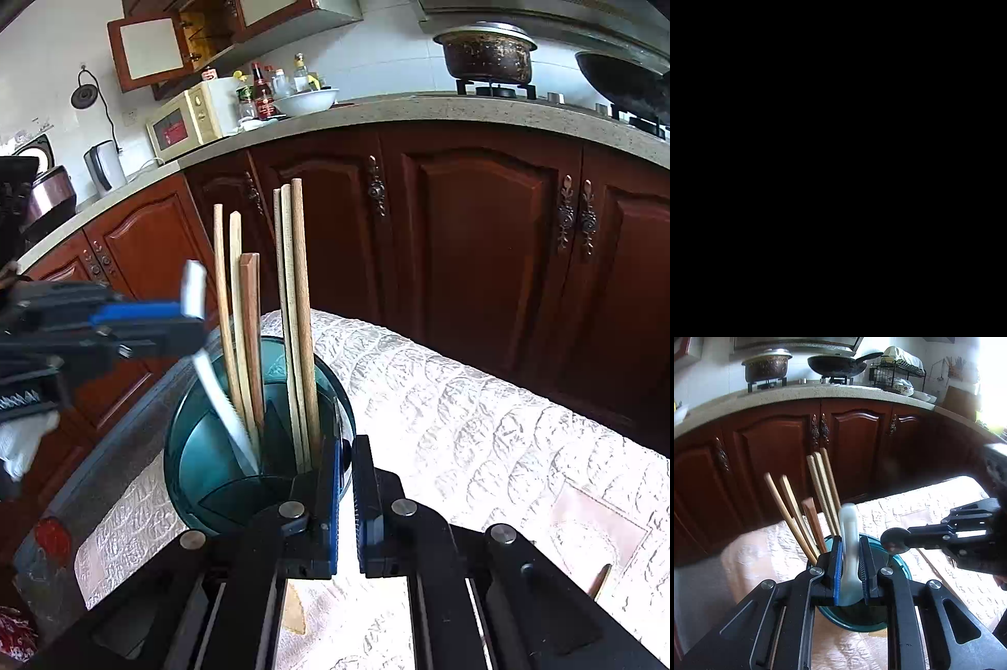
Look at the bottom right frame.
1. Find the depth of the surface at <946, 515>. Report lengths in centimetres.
39.5
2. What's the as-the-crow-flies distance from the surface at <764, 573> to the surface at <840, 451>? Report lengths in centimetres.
64.0
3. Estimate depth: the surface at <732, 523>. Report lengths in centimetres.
67.0
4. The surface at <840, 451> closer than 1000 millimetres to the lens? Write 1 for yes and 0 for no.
1
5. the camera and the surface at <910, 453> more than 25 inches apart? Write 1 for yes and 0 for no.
1
